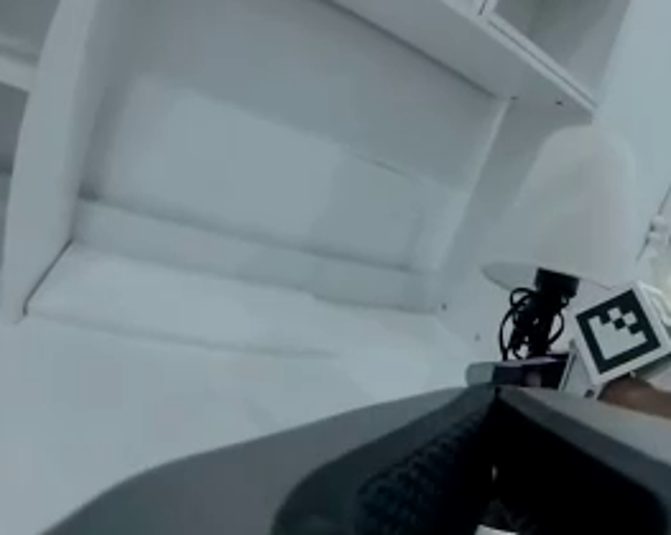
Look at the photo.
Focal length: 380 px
From where the picture was taken, point (261, 222) is about 27.7 inches away.
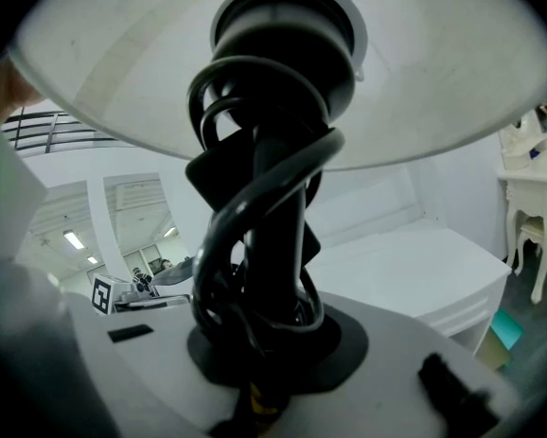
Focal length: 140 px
From where the picture was taken, point (401, 194) is about 24.5 inches away.
